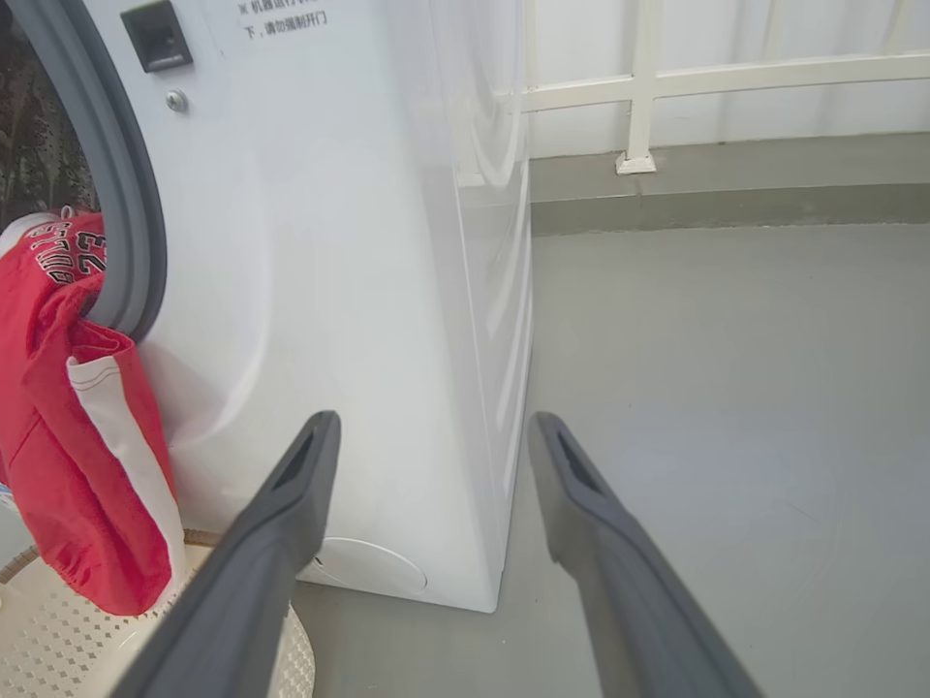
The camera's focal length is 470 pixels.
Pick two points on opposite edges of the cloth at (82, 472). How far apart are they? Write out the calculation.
Physical size ≈ 29.5 cm
Edge pixels: (10, 226), (124, 614)
Apparent size = √((124 − 10)² + (614 − 226)²) = 404 px
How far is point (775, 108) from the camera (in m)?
0.864
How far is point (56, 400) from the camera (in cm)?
27.3
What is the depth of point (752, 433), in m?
0.511
